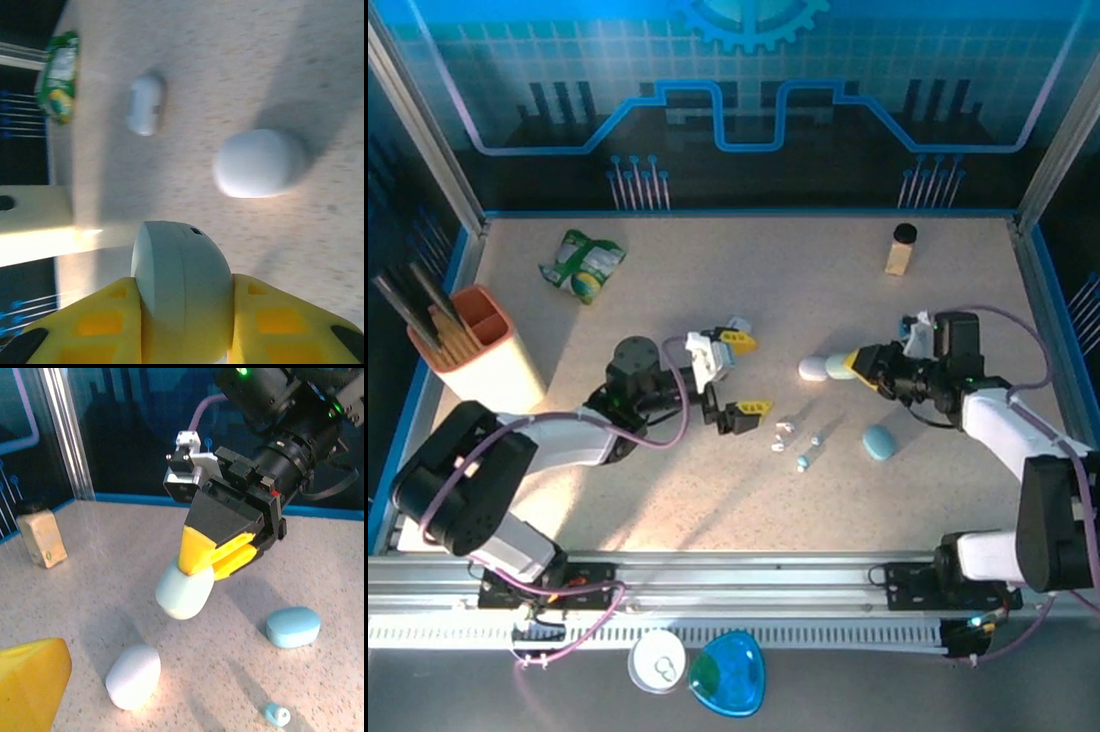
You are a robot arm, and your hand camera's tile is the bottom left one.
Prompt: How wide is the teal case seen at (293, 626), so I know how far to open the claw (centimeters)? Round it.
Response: 4 centimeters

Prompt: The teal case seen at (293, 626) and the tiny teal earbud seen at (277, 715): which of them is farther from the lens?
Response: the teal case

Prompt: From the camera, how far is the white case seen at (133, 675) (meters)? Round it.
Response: 0.27 meters

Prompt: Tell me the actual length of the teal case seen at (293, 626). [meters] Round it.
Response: 0.06 meters

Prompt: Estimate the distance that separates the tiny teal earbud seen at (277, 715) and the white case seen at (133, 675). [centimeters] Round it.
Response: 13 centimeters

